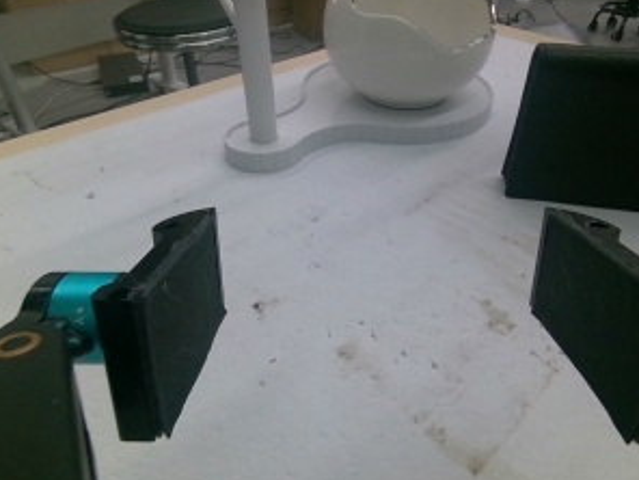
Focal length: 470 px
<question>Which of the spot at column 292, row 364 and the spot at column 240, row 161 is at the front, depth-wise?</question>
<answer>The spot at column 292, row 364</answer>
